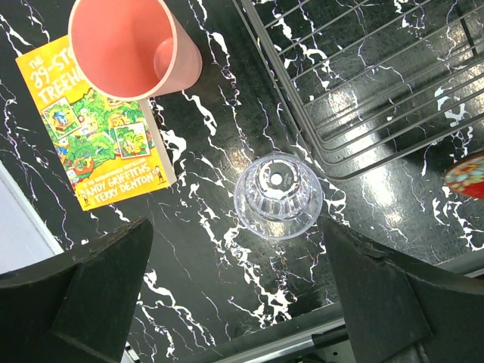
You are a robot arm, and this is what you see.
Prompt: Along the approach vector, what's the offset from the TCP to the pink cup?
a. 56.4 cm
b. 35.2 cm
c. 22.0 cm
Response: c. 22.0 cm

Prompt: On which side, left or right, of the fingers is the orange-green booklet?
a. left
b. right
Response: a. left

Prompt: Which way is the dish rack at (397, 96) from the fingertips, left or right, and how far?
a. right 17.2 cm
b. left 17.2 cm
Response: a. right 17.2 cm

Prompt: How far should the hand move laterally to line up with the pink cup?
a. right 11.3 cm
b. left 11.3 cm
Response: b. left 11.3 cm

